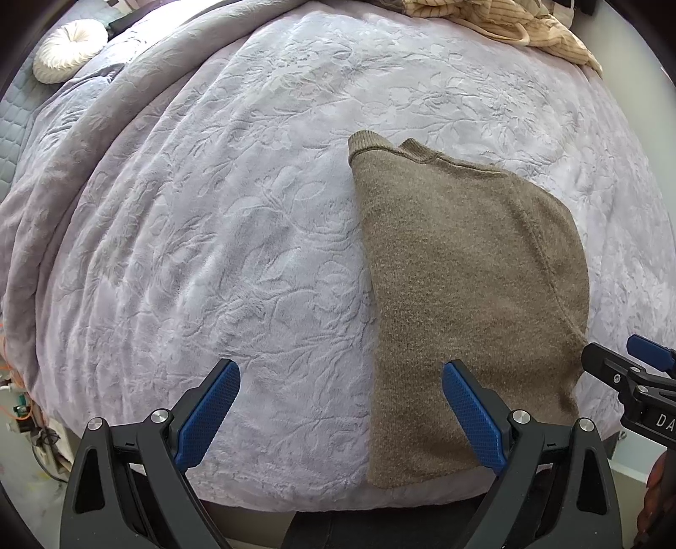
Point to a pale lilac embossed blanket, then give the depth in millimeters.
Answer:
[237,236], 223 millimeters

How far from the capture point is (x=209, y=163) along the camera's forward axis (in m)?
0.237

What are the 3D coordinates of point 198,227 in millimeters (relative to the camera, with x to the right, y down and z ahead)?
(-141, -59, 227)

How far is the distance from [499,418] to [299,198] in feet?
0.737

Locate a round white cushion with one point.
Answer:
(68, 50)

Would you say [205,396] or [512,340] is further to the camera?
[512,340]

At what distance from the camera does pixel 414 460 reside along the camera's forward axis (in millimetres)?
146

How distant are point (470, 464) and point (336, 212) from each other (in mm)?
239

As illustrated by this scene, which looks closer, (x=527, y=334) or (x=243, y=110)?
(x=527, y=334)

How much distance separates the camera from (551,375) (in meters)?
0.152

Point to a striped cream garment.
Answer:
(519,25)

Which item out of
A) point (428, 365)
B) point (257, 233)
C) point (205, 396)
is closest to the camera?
point (205, 396)

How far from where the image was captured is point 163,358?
20.3 cm

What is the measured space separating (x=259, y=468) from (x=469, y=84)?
509mm

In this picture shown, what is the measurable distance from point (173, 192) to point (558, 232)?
0.405m

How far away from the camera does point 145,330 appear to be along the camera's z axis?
21.1 cm

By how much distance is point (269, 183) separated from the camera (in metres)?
0.232

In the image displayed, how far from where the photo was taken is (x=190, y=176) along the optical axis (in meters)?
0.235

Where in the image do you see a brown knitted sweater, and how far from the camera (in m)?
(464, 295), 0.167 m

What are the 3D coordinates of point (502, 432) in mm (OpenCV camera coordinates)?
(49, 44, 57)

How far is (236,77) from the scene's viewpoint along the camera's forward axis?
10.13 inches
